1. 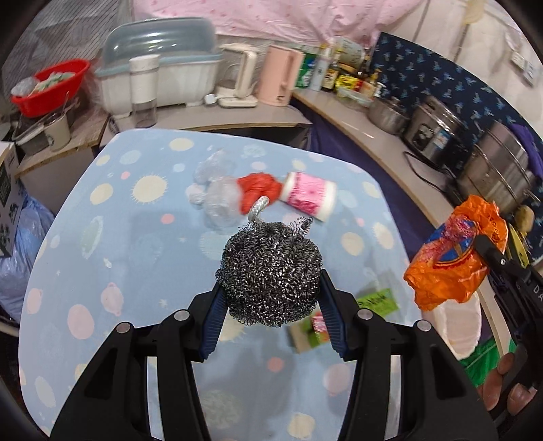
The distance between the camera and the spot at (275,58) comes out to 0.58 m.
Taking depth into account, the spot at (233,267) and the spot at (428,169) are 0.87 m apart.
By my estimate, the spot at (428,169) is 0.64 m from the camera.
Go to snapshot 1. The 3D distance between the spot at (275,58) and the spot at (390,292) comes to 0.77 m.
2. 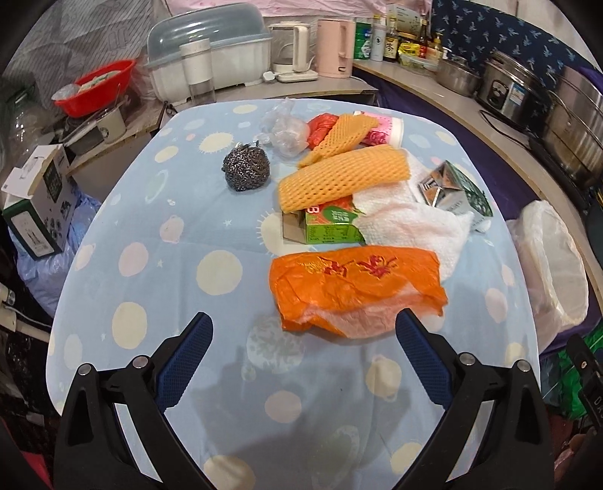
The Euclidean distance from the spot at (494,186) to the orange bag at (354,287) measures 0.62 m.
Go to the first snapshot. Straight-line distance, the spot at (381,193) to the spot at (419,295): 0.37 m.
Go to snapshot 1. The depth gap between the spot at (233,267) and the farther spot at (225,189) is 0.18 m.
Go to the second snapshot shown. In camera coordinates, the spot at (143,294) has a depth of 0.20 m.
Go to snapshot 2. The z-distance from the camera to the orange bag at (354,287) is 0.16 m.
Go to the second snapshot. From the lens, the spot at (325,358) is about 0.18 m away.
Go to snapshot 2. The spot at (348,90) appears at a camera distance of 0.61 m.
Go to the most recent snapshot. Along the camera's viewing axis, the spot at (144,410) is 0.04 m out.
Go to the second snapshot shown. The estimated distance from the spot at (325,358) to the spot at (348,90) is 0.74 m.
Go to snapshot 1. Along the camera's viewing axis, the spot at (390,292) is 0.27 m out.
